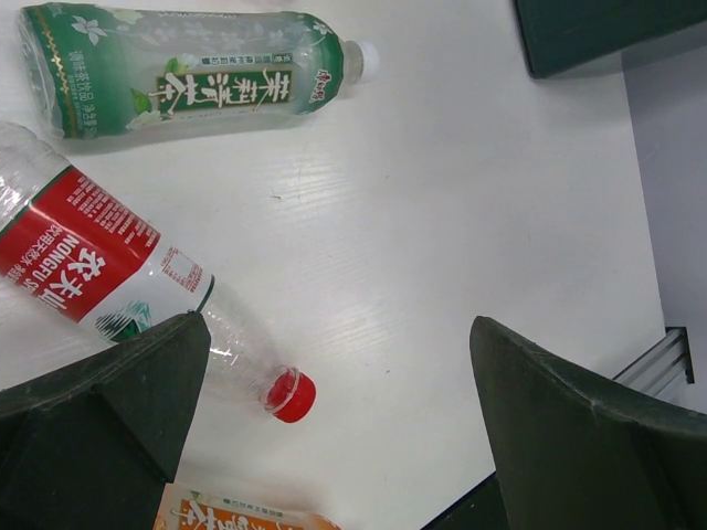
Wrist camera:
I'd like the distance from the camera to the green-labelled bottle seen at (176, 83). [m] 0.253 m.
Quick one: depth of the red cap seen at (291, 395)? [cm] 29.6 cm.
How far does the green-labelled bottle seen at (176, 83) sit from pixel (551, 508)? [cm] 25.3 cm.
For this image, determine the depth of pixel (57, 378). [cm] 9.1 cm.
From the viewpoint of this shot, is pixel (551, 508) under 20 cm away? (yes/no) Yes.
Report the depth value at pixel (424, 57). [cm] 44.6 cm.
